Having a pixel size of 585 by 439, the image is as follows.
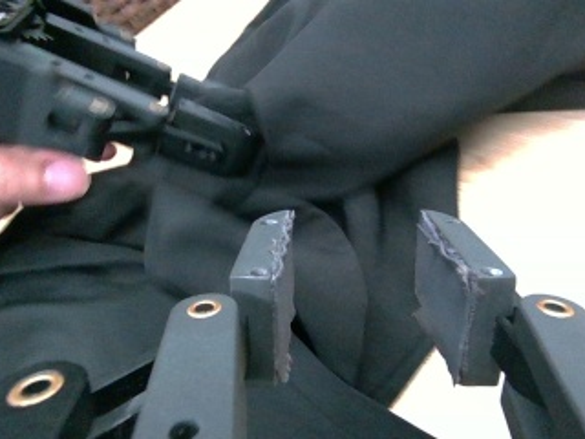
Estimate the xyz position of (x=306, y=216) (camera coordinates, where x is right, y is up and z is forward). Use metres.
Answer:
(0.008, 0.001, 0.210)

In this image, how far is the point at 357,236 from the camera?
201mm

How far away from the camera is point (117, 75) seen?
188 millimetres

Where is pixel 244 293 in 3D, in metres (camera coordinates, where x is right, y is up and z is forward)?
(-0.009, -0.013, 0.072)

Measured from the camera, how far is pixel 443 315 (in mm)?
84

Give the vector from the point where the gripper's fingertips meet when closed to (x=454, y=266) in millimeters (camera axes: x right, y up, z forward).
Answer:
(15, -3, -33)

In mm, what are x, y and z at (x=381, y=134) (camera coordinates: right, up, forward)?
(43, 41, 190)

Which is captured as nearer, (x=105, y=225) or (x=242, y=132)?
(x=242, y=132)

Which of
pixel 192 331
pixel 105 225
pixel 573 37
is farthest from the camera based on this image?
pixel 105 225

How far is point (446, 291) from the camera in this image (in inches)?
3.21

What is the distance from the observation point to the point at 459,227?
90 millimetres

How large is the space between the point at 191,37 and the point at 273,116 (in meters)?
0.19

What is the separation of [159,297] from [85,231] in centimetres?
7.1

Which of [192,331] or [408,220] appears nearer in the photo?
[192,331]

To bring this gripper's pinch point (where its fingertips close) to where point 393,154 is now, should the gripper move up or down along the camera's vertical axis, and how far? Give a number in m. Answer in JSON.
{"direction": "up", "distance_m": 0.039}

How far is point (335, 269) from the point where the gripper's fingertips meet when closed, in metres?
0.08

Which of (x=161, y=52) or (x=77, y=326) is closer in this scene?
(x=77, y=326)

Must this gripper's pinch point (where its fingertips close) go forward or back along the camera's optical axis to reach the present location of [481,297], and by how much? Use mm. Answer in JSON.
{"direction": "back", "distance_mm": 41}

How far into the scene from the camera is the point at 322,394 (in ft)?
0.53

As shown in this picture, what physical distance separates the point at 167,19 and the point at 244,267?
371 millimetres

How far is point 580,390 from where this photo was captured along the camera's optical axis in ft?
0.16

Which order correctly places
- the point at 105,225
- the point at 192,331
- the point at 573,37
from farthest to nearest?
the point at 105,225, the point at 573,37, the point at 192,331

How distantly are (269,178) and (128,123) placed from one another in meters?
0.08

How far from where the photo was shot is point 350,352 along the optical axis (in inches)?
6.85

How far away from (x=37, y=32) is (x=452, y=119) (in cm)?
17.9

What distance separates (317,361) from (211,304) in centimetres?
11.2

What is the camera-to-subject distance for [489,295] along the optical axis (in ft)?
0.23
